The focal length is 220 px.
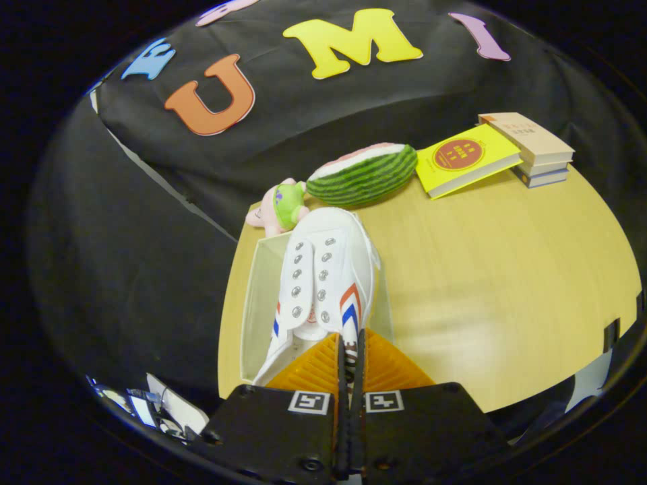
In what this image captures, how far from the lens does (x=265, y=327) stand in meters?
0.33

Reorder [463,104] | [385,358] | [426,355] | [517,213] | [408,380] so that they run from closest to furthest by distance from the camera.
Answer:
[408,380], [385,358], [426,355], [517,213], [463,104]

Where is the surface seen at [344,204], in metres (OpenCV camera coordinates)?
(0.052, -0.110, 0.538)

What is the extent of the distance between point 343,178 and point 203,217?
75.6 centimetres

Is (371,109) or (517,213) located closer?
(517,213)

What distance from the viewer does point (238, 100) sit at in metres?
0.50

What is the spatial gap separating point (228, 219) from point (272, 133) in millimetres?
505

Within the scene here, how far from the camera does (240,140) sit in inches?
24.54

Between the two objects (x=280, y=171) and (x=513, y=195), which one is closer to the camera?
(x=513, y=195)

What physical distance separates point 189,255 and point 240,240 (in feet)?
1.06

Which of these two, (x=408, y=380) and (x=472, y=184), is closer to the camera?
(x=408, y=380)

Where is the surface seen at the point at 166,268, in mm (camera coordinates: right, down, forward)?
(-643, 114, 695)

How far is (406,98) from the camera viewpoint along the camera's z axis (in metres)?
0.48

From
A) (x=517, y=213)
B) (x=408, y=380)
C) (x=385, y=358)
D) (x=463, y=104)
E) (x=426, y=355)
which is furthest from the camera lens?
(x=463, y=104)

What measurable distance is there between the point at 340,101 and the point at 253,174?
0.42 metres

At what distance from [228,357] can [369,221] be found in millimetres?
539

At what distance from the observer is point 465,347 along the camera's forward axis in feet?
0.86

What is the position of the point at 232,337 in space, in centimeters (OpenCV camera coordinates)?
(-24.2, 27.6, 47.2)

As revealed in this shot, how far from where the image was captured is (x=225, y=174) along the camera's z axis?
28.78 inches

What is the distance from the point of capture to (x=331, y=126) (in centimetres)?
59.2

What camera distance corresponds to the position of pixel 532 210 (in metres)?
0.33

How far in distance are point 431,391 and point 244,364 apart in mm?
293

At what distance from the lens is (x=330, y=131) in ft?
1.99
